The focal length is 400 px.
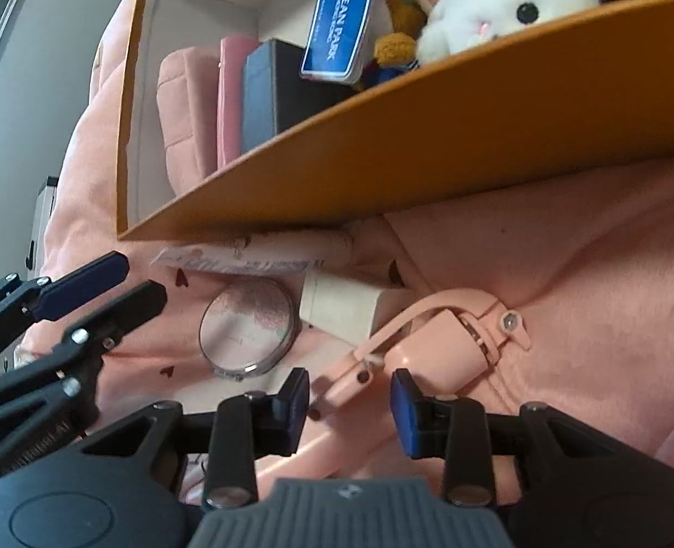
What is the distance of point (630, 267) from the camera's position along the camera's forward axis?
11.5 cm

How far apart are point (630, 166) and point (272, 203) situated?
13.9 centimetres

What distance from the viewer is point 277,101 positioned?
0.548ft

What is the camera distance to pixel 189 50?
209 mm

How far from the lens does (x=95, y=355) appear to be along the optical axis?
0.138 meters

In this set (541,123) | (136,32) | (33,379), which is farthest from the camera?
(136,32)

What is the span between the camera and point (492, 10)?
10.1cm

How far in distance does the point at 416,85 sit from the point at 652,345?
0.112 metres

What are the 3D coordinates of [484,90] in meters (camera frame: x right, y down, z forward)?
(0.030, -0.038, 0.075)

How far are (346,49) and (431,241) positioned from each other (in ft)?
0.311

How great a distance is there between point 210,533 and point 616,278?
0.141 metres

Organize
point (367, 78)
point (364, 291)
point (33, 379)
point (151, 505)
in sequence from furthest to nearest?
point (364, 291), point (367, 78), point (33, 379), point (151, 505)

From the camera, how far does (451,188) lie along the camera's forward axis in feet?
0.525

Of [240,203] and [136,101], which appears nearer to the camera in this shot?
[240,203]

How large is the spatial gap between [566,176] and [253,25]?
282 mm

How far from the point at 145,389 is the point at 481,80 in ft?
0.826

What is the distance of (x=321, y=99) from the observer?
0.579 ft

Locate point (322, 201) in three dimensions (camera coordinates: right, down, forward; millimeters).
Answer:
(-6, -30, 170)

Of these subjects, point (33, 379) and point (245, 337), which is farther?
point (245, 337)

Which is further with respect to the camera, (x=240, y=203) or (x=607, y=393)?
(x=240, y=203)

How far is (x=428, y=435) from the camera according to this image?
0.283 feet

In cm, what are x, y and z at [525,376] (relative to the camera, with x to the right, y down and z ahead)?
(7.6, 4.1, 15.0)

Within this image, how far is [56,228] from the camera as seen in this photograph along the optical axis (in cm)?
26.6
